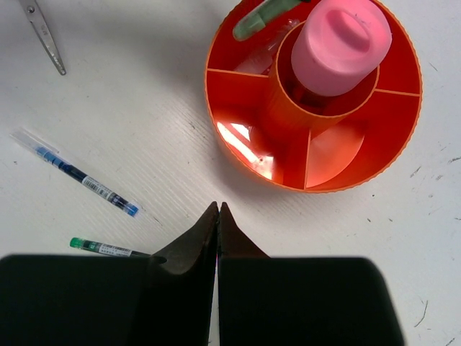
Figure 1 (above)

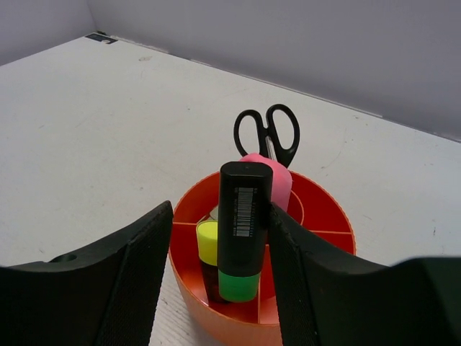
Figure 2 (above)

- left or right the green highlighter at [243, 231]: Right
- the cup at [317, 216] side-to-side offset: Right by 8.8 cm
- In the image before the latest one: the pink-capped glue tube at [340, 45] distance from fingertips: 9.8 cm
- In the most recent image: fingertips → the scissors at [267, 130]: 14.0 cm
